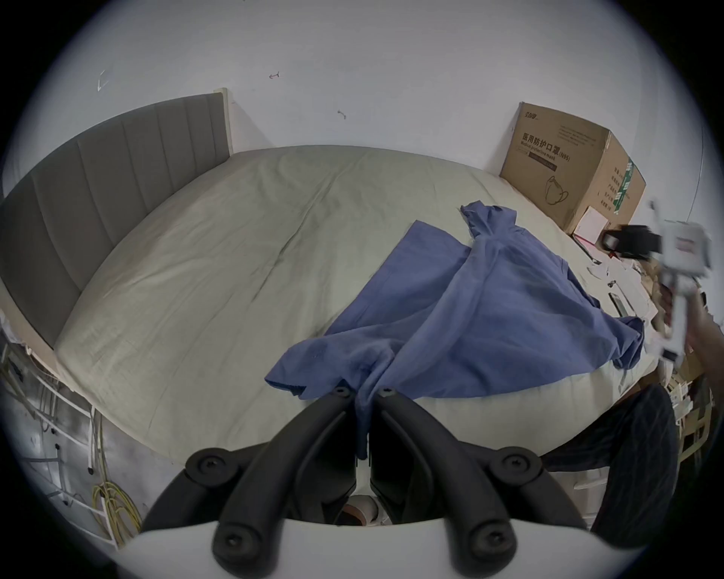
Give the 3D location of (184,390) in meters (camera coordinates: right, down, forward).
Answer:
(-0.185, 0.104, 0.156)

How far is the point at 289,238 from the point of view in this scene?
33.2 centimetres

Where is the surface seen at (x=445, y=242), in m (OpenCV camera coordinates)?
(0.148, -0.085, 0.356)

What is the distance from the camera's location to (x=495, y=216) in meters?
0.43

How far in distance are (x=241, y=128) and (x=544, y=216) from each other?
1.47 meters

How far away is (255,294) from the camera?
9.85 inches

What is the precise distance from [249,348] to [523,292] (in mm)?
391

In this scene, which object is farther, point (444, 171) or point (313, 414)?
point (444, 171)

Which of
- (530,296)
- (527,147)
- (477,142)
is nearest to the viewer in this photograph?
(530,296)

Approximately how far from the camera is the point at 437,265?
0.31 metres

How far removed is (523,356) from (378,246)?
0.852 feet

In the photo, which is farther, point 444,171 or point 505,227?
point 444,171

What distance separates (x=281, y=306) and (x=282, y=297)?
14 mm

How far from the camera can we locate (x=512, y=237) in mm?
389

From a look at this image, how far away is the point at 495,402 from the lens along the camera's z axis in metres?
0.18

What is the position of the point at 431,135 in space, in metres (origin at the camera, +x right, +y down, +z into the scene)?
(0.350, -0.779, 0.862)

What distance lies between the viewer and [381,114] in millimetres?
794

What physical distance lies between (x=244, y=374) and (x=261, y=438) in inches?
2.62

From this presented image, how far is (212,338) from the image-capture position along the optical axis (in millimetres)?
202

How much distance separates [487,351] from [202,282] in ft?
1.25

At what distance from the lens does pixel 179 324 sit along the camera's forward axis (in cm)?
20.5

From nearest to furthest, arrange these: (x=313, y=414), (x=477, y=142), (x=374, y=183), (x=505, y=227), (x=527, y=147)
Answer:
(x=313, y=414), (x=505, y=227), (x=374, y=183), (x=527, y=147), (x=477, y=142)
